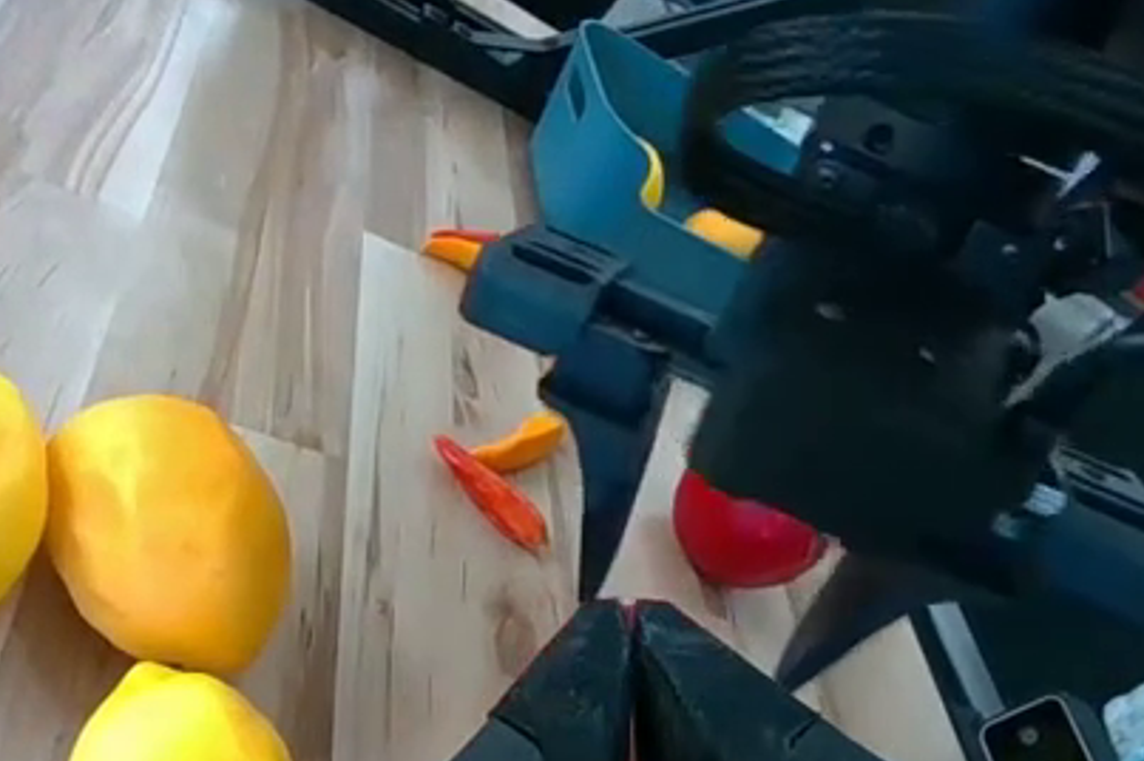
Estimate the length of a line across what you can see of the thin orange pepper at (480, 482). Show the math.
Actual span ≈ 5.9 cm
Endpoints: (436, 438), (544, 546)
Apparent span = √((544 − 436)² + (546 − 438)²) = 153 px
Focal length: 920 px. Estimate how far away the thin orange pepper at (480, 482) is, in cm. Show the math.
Depth = focal length × actual span ÷ apparent span = 920 × 5.9 ÷ 153 = 35.5 cm
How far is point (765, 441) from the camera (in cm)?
17.3
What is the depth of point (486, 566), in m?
0.337
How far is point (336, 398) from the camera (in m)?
0.346
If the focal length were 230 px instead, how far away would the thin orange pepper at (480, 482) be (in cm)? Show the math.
Depth = focal length × actual span ÷ apparent span = 230 × 5.9 ÷ 153 = 8.9 cm
